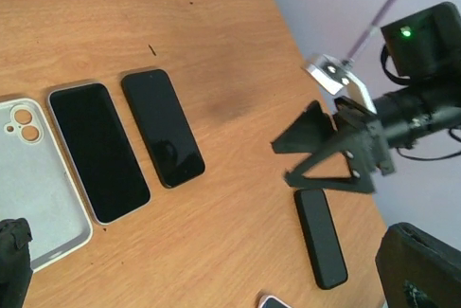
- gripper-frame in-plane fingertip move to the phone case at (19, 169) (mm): left 170, then down 120
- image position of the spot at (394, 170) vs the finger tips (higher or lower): higher
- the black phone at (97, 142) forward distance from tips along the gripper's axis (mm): 264
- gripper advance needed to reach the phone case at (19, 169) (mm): 204
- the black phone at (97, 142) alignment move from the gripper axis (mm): left 116, then down 127
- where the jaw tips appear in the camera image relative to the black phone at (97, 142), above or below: below
